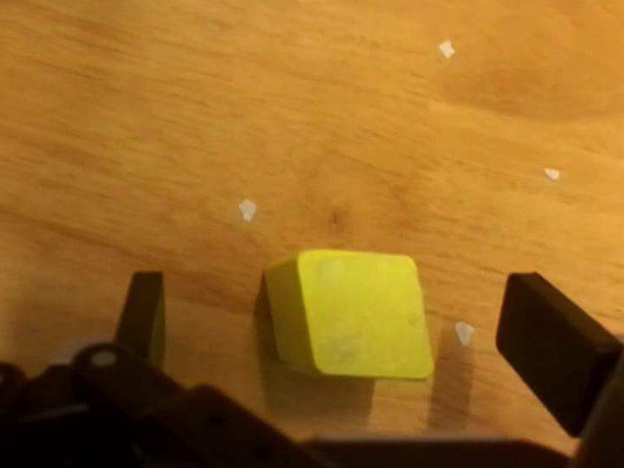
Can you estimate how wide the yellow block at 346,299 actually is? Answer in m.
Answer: My estimate is 0.042m.
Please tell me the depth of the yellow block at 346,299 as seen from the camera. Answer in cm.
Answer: The camera is 16.5cm from the yellow block at 346,299.
